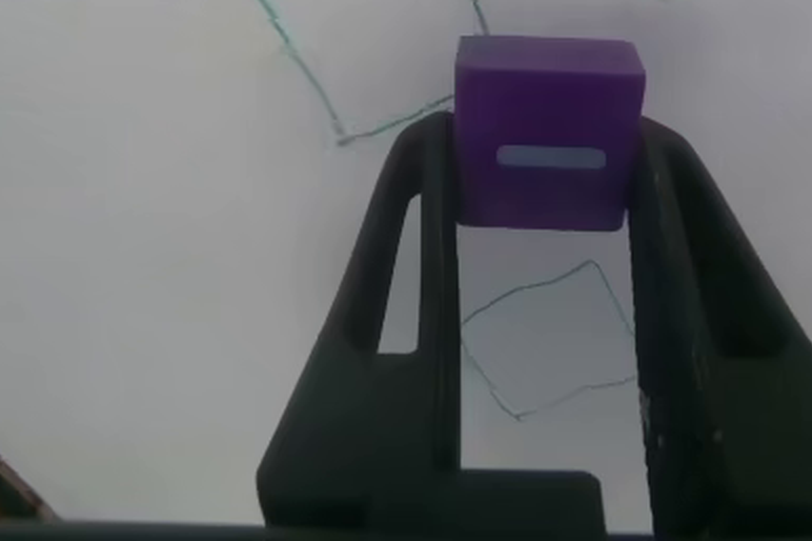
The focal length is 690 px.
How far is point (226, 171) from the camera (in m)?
0.172
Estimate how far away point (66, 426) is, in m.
0.220
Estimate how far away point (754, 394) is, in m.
0.071
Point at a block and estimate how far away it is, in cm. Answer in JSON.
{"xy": [547, 91], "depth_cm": 10.4}
